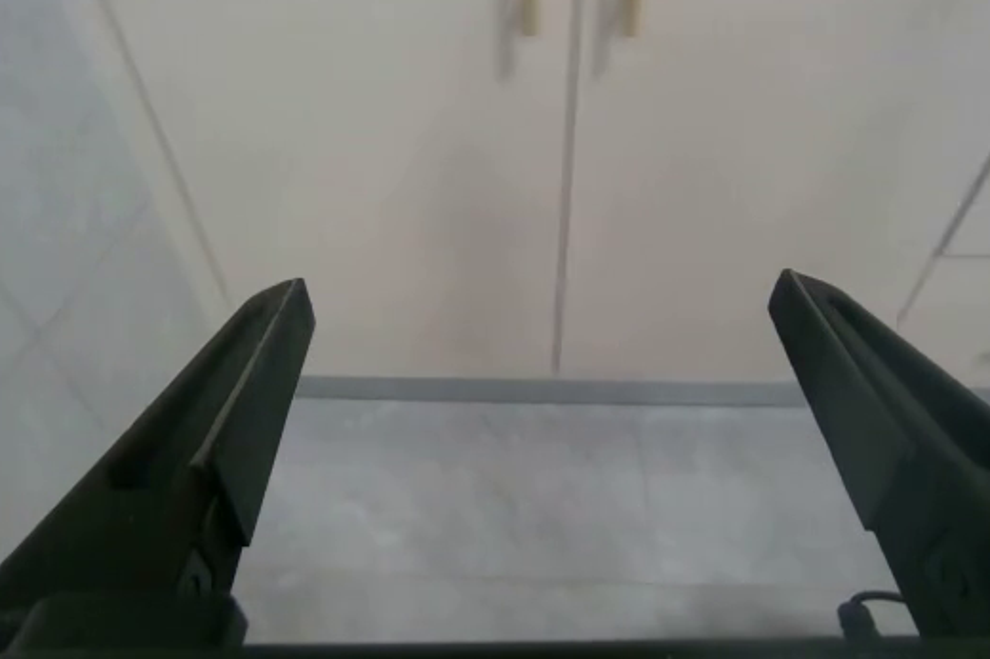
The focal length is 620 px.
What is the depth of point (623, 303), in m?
0.703
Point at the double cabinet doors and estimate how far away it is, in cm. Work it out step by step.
Position in the image: (556, 145)
Edges: (183, 177), (975, 177)
Size in the image = 975 − 183 = 792 px
Physical size ≈ 76.8 cm
Depth = focal length × physical size ÷ size in the image = 620 × 76.8 ÷ 792 = 60.1 cm
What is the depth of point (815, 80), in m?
0.516
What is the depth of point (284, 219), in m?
0.644
